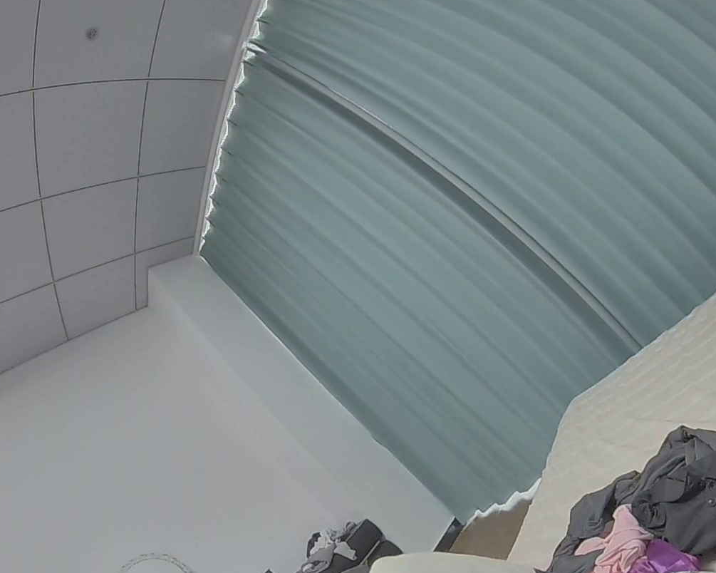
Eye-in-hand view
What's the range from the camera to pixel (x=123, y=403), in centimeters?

~220 cm.

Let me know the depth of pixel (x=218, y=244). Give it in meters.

~2.81 m.

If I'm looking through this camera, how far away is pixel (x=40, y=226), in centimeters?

~175 cm.

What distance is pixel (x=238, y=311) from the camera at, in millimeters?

~2715 mm.

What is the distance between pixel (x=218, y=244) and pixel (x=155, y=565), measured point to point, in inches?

~89 in.

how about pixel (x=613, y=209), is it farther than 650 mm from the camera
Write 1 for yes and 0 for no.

1

